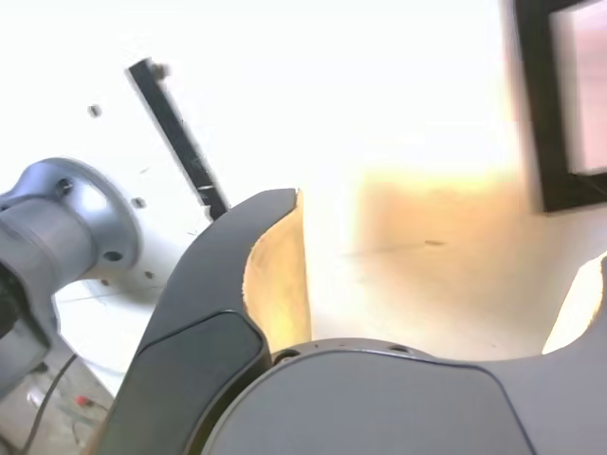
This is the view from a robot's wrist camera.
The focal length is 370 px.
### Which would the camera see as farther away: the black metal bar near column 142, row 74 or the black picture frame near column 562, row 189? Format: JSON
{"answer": "black metal bar"}

